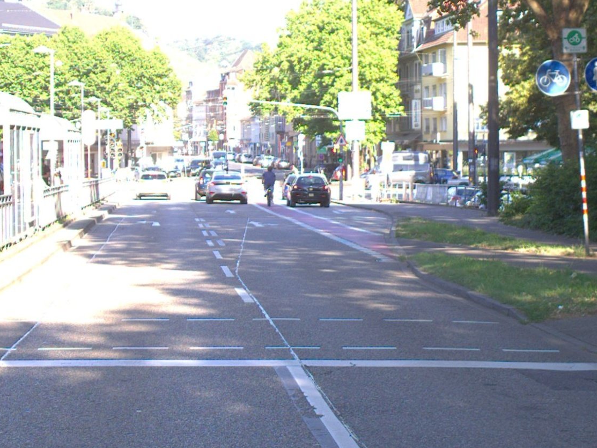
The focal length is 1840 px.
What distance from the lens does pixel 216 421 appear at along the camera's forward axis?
473 inches

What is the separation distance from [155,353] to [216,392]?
299cm

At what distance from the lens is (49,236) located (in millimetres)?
38358

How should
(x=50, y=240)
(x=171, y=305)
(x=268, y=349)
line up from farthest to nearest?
(x=50, y=240) > (x=171, y=305) > (x=268, y=349)

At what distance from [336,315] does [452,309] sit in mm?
2022

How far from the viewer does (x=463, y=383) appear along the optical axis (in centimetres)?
1435

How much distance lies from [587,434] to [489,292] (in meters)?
12.6

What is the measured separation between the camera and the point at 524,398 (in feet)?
44.5

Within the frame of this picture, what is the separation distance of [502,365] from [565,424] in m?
3.69

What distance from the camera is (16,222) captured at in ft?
101

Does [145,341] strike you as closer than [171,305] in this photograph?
Yes

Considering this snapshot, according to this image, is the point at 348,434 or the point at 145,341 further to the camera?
the point at 145,341

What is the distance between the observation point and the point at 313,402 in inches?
516

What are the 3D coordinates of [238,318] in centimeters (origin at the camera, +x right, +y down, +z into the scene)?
(-66, 104, 2042)

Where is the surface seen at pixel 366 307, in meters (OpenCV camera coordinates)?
(0.81, 1.00, 22.11)

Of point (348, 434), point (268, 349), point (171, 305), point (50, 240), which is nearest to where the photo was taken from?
point (348, 434)

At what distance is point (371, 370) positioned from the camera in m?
15.3

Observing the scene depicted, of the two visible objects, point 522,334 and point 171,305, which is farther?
point 171,305

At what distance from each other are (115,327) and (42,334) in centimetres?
101

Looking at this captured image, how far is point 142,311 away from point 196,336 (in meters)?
3.05

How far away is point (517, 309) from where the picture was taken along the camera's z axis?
21.7 m

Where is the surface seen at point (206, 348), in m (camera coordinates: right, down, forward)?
(-0.85, 1.14, 16.99)

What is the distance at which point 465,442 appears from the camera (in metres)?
11.2
